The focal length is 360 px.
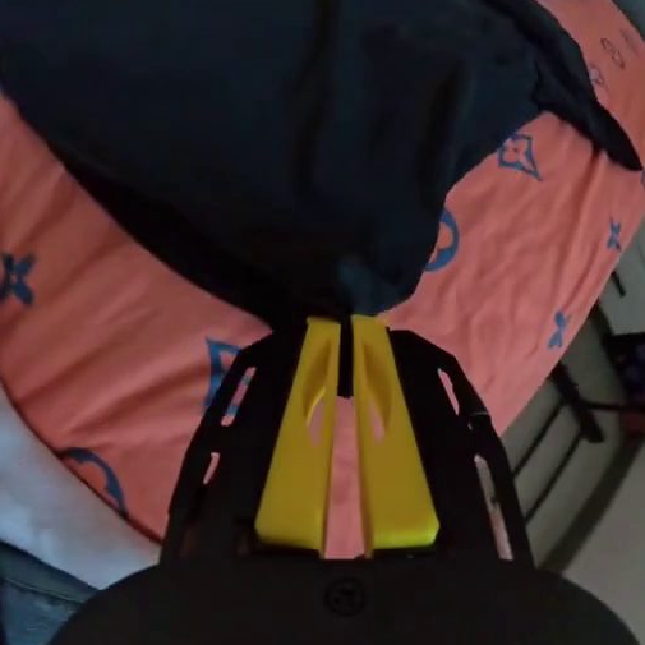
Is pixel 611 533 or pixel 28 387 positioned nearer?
pixel 28 387

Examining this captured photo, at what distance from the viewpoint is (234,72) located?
8.74 inches

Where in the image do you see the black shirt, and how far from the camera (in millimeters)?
[257,75], 227 millimeters

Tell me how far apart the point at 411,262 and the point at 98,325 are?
0.22m

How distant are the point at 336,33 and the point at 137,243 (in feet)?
0.75

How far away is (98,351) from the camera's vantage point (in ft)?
0.71

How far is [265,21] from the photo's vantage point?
227 mm

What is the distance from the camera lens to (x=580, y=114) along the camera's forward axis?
317 millimetres

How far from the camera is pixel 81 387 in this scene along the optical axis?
0.21m

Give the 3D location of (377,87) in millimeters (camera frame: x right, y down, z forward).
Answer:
(43, -188, 249)

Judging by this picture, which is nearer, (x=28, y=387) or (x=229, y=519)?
(x=229, y=519)

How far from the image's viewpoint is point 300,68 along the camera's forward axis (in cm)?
23.7

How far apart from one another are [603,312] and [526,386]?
102.1 centimetres

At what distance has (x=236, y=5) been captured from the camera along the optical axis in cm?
22.1

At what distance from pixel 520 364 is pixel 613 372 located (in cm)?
121.6

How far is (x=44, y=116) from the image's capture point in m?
0.20

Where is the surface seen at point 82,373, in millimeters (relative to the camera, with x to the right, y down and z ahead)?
(-165, 35, 215)
